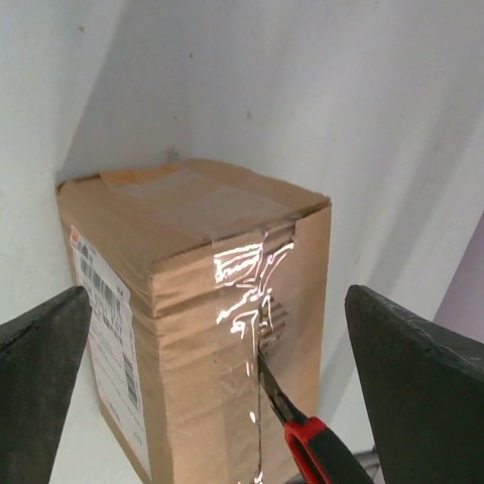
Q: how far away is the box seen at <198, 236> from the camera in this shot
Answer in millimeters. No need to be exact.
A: Its depth is about 164 millimeters.
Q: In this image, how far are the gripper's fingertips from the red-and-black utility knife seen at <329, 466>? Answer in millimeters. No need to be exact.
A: 92 millimeters from the fingertips.
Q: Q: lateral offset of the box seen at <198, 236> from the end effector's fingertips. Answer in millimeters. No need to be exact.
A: My estimate is 7 millimeters left.
